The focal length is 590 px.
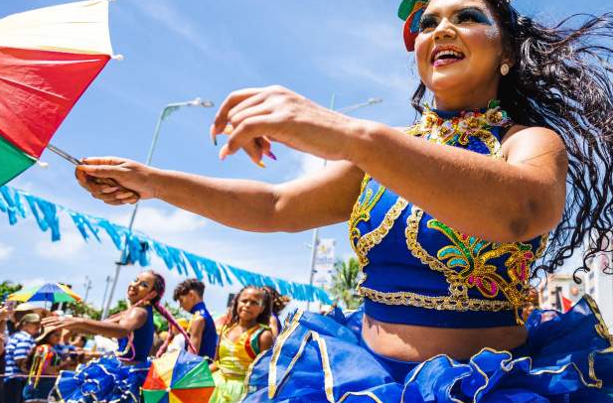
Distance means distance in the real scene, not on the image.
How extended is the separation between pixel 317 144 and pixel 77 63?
4.93 ft

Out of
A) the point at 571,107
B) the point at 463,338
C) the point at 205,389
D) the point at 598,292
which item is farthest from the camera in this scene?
the point at 598,292

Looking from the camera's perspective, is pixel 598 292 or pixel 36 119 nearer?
pixel 36 119

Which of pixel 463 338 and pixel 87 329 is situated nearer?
pixel 463 338

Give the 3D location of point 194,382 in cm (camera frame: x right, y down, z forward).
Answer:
(-103, 166, 553)

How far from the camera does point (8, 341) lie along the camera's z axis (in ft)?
27.1

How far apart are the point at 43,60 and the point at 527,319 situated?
6.41 ft

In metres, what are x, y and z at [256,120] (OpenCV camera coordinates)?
(-0.09, -0.15, 1.13)

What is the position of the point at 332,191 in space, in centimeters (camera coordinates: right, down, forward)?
(9, -4, 208)

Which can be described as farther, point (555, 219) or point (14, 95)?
point (14, 95)

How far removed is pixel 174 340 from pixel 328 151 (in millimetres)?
6731

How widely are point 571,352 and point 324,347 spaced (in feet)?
2.15

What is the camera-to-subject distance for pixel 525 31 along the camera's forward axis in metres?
2.11

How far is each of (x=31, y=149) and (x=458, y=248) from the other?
4.90 feet

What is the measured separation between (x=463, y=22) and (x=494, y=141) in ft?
1.42

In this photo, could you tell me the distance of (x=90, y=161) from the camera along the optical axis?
1.88 meters

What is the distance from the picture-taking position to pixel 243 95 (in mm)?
1216

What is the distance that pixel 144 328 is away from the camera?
6296 millimetres

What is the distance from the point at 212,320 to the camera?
6.93 metres

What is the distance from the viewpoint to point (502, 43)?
6.68ft

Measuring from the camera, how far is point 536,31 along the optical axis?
2090 mm

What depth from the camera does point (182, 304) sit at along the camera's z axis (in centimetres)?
749

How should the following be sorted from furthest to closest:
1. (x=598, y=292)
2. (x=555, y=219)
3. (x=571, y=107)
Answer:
(x=598, y=292) → (x=571, y=107) → (x=555, y=219)
